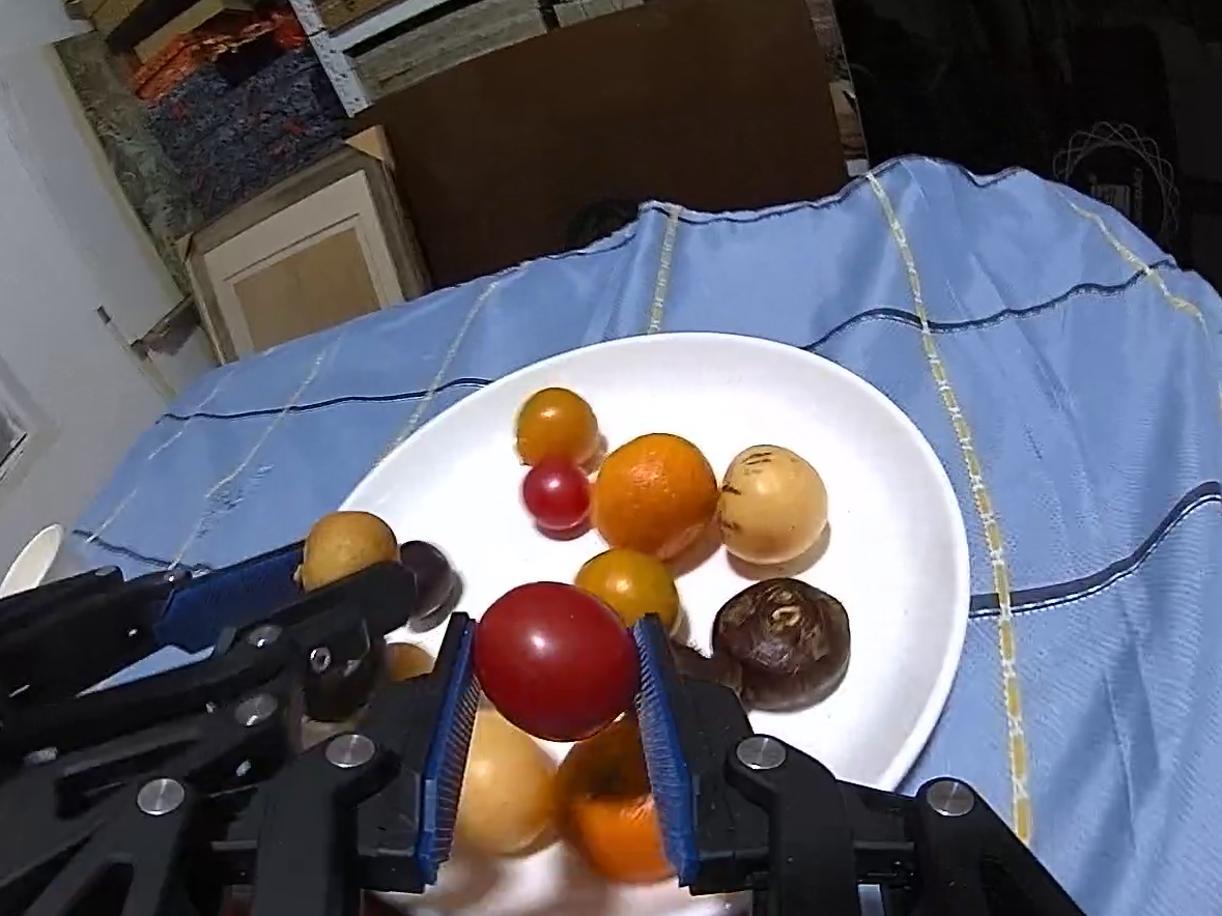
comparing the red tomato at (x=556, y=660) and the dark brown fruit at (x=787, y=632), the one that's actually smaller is the red tomato.
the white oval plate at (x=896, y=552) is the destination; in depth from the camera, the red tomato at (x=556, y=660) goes farther
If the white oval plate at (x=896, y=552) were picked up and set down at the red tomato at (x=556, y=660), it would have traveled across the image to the left.
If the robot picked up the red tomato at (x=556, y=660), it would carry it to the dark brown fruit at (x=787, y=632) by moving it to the right in the frame.
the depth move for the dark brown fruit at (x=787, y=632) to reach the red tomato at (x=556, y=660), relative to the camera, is closer
